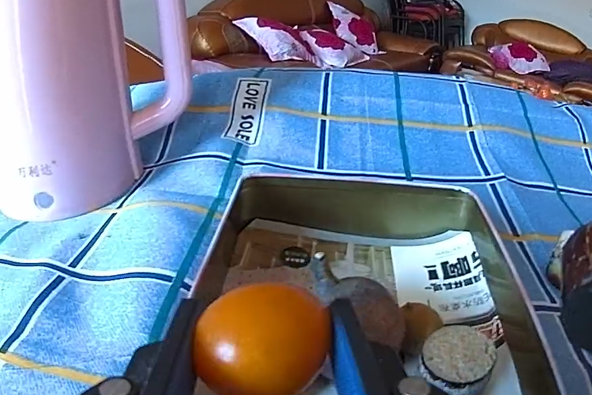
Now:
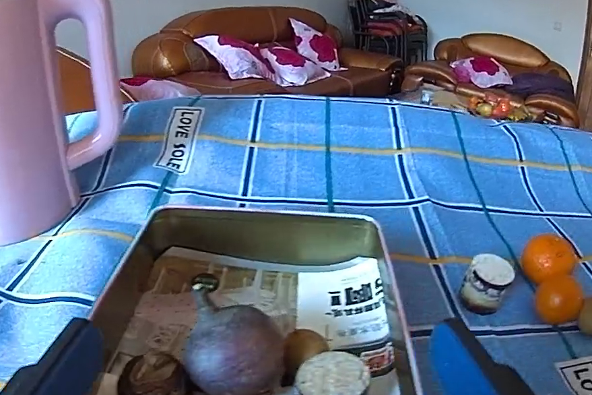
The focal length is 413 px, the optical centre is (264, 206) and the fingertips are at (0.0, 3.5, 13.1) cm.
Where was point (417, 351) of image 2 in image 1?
[542, 324]
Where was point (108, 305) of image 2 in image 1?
[205, 280]
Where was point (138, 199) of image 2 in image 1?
[208, 170]
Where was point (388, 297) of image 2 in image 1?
[488, 271]
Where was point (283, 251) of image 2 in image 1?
[374, 224]
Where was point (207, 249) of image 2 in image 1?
[294, 221]
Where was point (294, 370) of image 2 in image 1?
[417, 346]
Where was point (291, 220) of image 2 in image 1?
[384, 190]
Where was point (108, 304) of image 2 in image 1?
[205, 278]
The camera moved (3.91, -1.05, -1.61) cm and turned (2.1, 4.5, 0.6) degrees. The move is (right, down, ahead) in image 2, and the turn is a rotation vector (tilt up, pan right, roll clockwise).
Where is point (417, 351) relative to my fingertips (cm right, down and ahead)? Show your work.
Match in image 1: (542, 324)
Lens distortion: too large to triangulate
Depth by eye ≈ 21.6 cm
Right of the camera ≈ 8.8 cm
Down from the camera ≈ 8.4 cm
From the fingertips = (right, down, depth) − fingertips = (8.8, 8.4, 21.6) − (0.0, 3.5, 13.1) = (8.8, 4.9, 8.5) cm
Would the fingertips close on that exact spot? no
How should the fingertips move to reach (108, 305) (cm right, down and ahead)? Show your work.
Match in image 1: (205, 280)
Lens distortion: too large to triangulate
Depth by eye ≈ 19.6 cm
Right of the camera ≈ -7.9 cm
Down from the camera ≈ 5.1 cm
From the fingertips = (right, down, depth) − fingertips = (-7.9, 5.1, 19.6) − (0.0, 3.5, 13.1) = (-7.9, 1.6, 6.5) cm
Would the fingertips close on that exact spot? no
